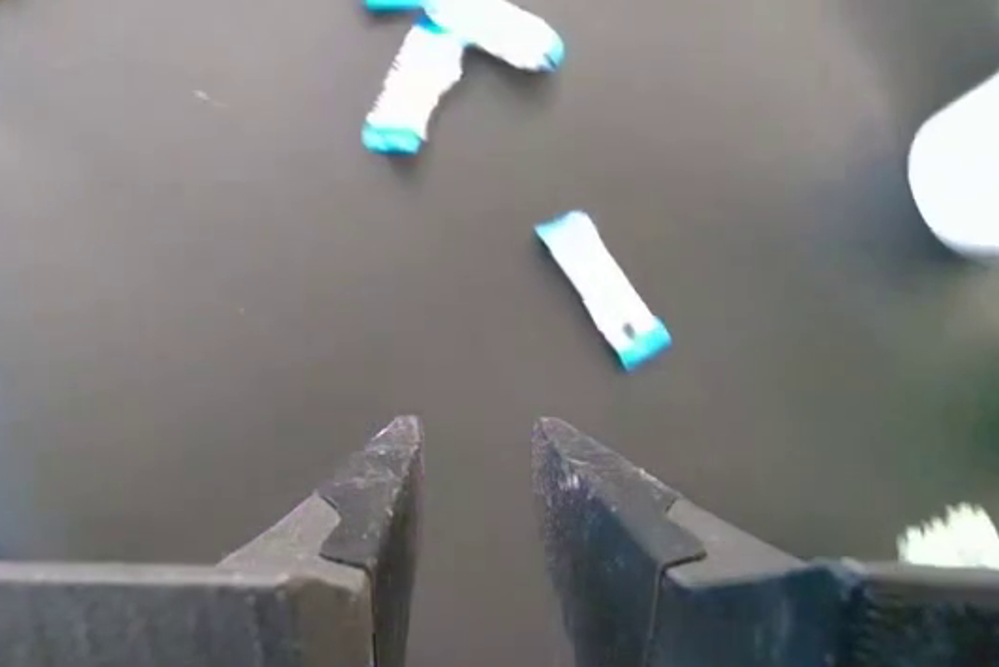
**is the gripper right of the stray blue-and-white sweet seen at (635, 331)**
No

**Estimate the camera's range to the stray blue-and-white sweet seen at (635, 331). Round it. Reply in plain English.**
The stray blue-and-white sweet seen at (635, 331) is at a depth of 0.37 metres.

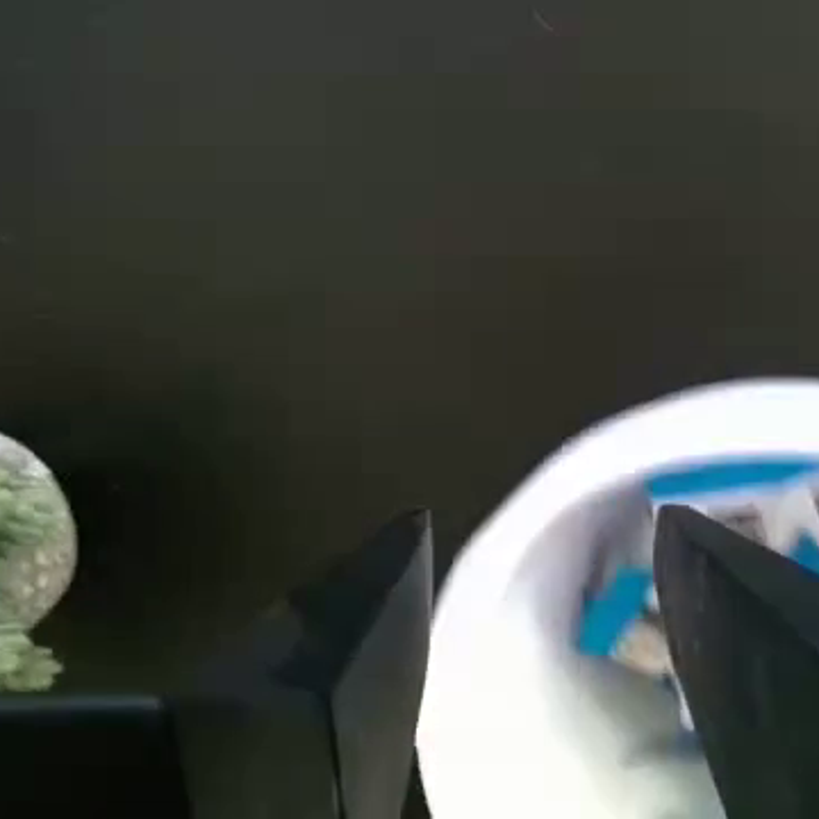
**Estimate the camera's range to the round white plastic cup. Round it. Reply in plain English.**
The round white plastic cup is at a depth of 0.19 metres.

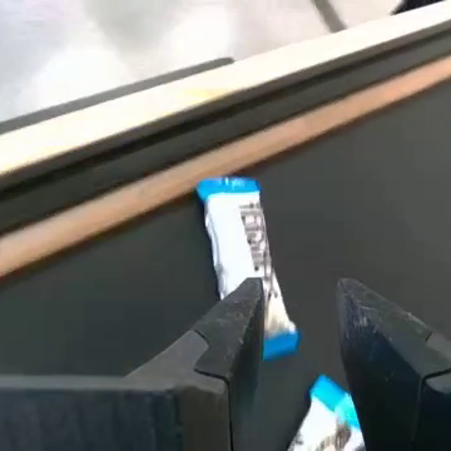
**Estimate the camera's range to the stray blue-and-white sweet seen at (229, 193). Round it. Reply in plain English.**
The stray blue-and-white sweet seen at (229, 193) is at a depth of 0.21 metres.

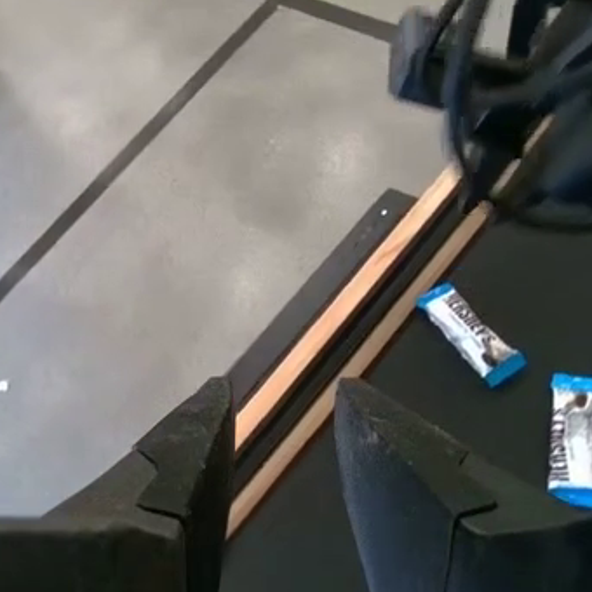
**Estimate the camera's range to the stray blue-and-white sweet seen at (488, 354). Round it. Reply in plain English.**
The stray blue-and-white sweet seen at (488, 354) is at a depth of 0.42 metres.

